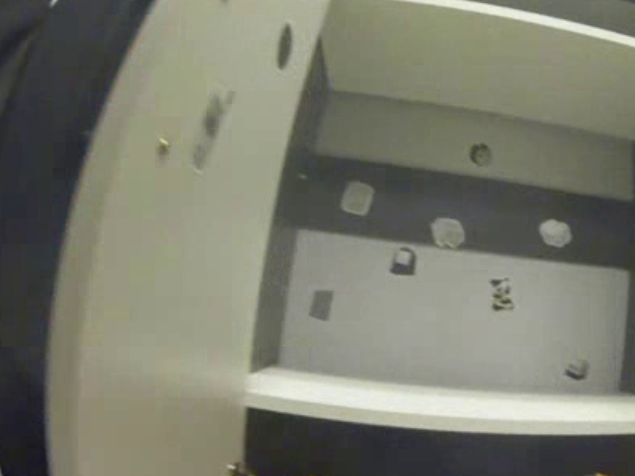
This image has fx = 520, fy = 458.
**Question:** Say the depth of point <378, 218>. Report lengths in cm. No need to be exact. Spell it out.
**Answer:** seventy centimetres

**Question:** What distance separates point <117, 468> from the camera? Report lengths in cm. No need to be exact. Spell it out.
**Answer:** nineteen centimetres

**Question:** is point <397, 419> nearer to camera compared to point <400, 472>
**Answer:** yep

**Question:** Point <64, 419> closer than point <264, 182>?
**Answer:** yep

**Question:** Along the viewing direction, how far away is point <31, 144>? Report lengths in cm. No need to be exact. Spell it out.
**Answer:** eighty-four centimetres

